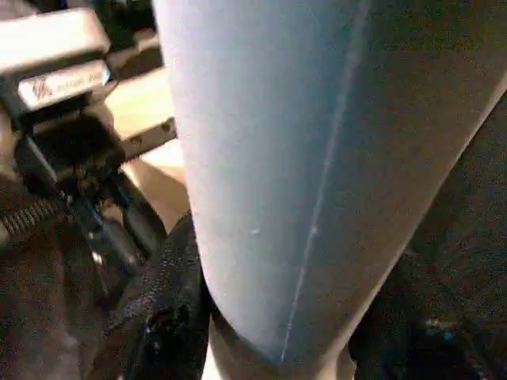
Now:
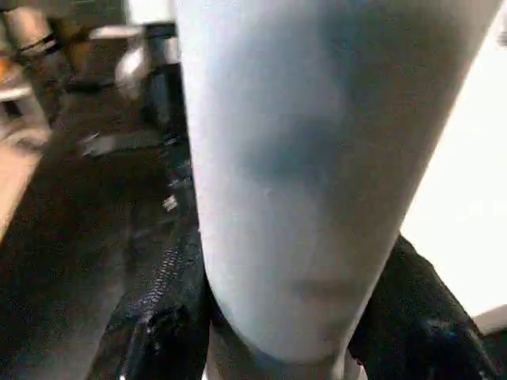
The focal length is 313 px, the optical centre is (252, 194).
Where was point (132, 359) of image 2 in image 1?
on the gripper
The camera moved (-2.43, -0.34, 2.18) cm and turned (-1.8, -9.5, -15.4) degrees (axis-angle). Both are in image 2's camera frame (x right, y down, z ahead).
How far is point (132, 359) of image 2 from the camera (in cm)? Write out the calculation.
Same point in image 1: it moves with the camera, so can't triangulate
Depth: about 5.5 cm
